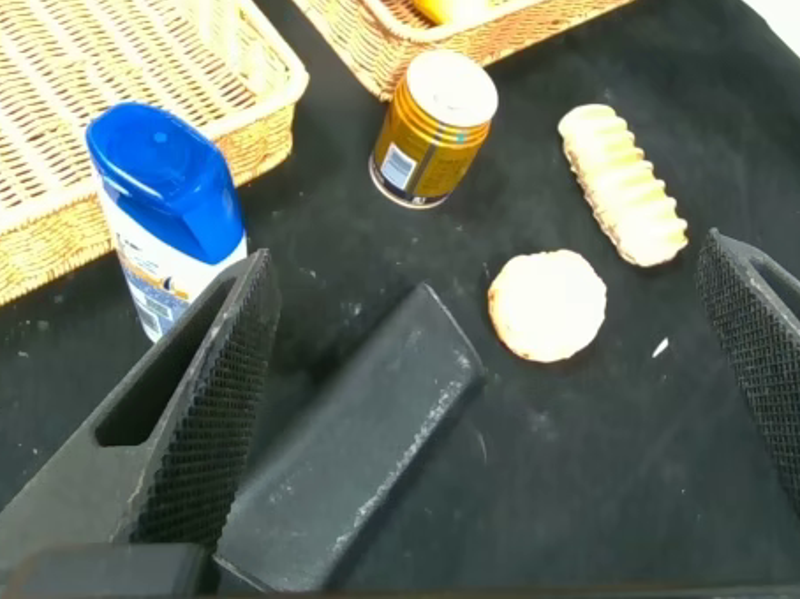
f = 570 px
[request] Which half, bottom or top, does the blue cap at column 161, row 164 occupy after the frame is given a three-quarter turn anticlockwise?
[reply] top
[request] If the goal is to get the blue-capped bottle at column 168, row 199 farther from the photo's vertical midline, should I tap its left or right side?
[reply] right
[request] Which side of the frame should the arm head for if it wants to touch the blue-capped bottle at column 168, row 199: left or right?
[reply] left
